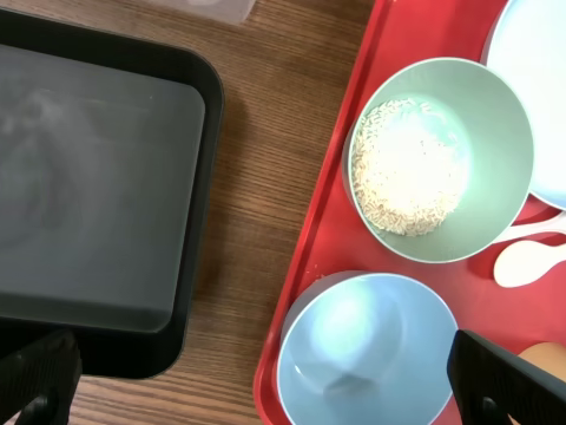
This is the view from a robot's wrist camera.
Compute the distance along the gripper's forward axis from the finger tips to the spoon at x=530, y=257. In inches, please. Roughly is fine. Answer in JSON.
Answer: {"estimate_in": 7}
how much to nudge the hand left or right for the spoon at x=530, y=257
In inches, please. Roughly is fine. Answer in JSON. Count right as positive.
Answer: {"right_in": 8}
